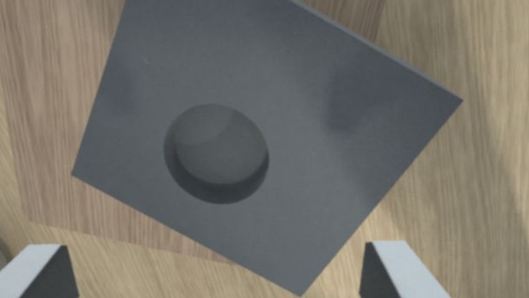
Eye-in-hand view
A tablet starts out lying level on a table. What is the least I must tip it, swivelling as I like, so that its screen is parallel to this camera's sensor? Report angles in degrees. 24
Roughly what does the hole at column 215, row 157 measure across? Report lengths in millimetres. 54
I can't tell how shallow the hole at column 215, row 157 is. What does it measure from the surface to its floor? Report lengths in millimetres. 16
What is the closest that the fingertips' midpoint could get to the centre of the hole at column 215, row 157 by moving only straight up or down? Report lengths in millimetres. 23
